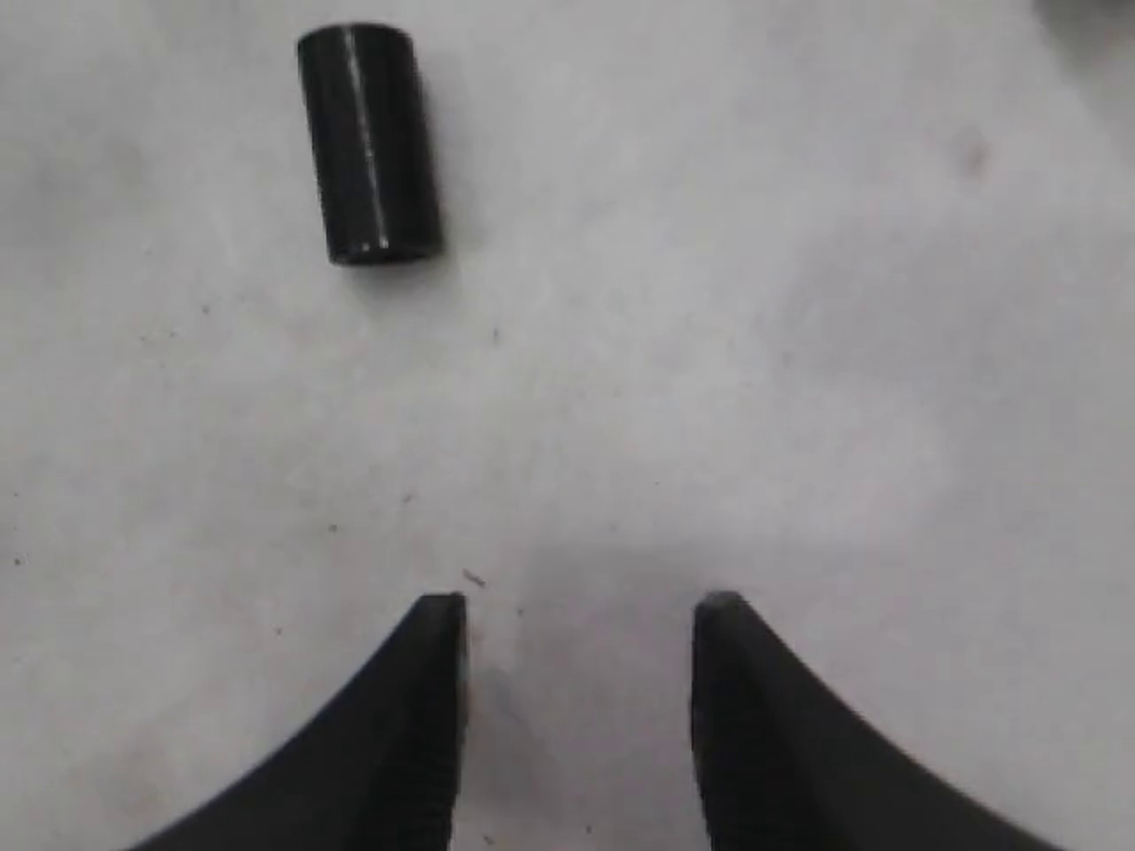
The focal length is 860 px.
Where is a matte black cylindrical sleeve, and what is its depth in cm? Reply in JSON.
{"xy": [357, 66], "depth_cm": 11.8}
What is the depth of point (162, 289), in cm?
13.3
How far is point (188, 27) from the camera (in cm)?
12.9
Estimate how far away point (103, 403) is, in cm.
13.4
